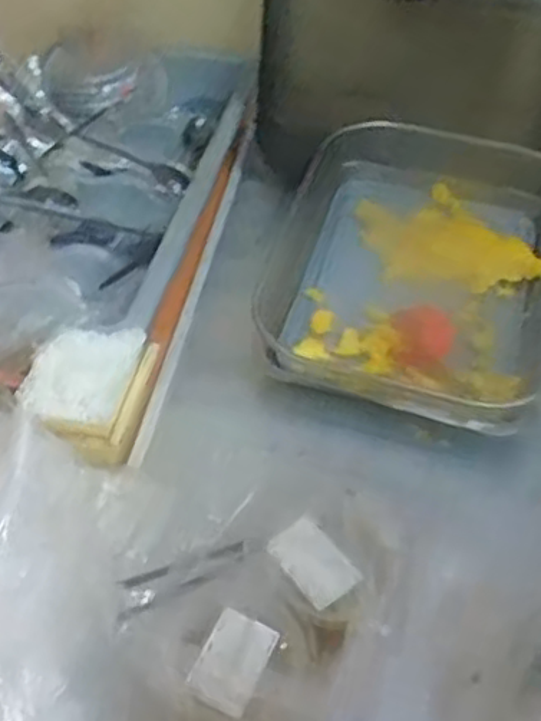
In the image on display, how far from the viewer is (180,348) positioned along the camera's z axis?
32.53 inches

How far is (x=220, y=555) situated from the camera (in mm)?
581

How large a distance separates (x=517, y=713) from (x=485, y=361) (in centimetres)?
31.3

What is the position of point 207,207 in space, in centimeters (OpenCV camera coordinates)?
(-7.1, -17.2, 94.8)

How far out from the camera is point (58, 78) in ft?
3.40

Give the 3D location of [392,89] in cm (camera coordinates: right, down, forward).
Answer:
(14.6, -32.5, 102.5)

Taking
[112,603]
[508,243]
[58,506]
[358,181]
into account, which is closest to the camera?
[112,603]

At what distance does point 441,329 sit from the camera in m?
0.82

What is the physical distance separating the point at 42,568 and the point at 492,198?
1.994 feet

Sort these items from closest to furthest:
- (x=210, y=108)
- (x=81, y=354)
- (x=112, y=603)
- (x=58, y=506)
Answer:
(x=112, y=603) < (x=58, y=506) < (x=81, y=354) < (x=210, y=108)

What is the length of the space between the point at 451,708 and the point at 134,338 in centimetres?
38.4

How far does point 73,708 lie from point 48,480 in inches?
6.43

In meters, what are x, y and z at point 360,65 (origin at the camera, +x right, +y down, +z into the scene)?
(0.105, -0.346, 0.999)

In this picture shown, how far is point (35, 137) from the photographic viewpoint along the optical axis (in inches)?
39.49

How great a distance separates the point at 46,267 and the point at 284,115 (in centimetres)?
41.0

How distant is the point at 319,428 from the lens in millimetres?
781

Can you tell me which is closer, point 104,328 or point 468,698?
point 468,698

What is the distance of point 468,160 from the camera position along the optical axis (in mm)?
908

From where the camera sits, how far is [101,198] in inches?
36.70

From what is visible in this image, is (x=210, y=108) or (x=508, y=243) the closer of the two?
(x=508, y=243)

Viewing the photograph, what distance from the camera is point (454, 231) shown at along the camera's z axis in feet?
2.84

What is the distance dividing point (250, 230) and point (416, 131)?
0.20 m

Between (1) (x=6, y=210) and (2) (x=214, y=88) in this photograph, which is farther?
(2) (x=214, y=88)
